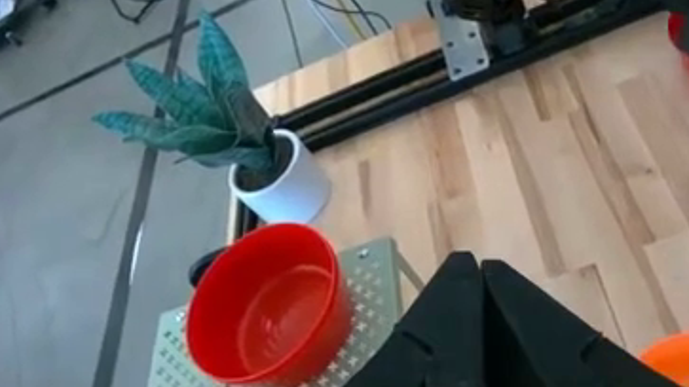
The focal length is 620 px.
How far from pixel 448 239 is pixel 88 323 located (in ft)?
6.67

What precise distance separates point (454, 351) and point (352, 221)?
2.117ft

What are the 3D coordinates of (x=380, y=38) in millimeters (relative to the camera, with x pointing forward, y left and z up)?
(905, -56, 229)

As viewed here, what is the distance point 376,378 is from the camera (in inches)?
2.56

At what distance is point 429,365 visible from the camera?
0.218ft

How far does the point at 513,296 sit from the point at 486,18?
0.67 meters

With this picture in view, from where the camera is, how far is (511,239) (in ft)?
1.94

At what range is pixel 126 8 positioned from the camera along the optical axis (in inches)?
163.12

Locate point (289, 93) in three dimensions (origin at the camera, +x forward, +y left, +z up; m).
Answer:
(0.933, 0.078, 0.149)

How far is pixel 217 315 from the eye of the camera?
1.598 ft

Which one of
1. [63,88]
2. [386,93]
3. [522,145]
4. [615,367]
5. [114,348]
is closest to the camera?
[615,367]

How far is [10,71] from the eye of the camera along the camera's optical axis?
439.8cm

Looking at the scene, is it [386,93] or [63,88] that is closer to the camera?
[386,93]

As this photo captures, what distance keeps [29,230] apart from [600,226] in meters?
2.94

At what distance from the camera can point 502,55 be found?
0.73m

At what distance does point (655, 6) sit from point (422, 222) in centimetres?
37.0

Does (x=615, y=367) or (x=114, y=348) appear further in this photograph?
(x=114, y=348)

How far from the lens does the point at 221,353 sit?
465 mm

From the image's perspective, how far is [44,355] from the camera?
2362 mm

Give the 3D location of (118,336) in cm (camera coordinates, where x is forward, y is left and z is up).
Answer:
(221.9, 75.3, -48.5)

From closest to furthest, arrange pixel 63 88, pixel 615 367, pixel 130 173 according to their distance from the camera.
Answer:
pixel 615 367 → pixel 130 173 → pixel 63 88

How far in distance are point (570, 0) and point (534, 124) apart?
0.620 ft

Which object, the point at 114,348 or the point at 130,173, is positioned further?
the point at 130,173
